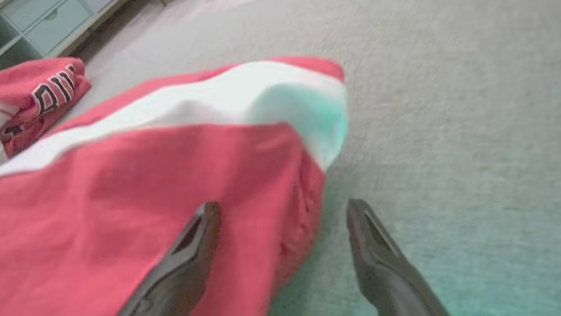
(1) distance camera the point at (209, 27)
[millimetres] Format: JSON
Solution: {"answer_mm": 353}
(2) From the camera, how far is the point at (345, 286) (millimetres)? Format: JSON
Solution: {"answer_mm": 109}
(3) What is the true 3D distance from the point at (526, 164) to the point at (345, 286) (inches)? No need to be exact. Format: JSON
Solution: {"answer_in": 3}
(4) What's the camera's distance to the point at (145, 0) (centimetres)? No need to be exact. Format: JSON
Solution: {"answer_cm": 252}
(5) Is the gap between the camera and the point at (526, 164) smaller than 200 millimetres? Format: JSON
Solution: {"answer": true}
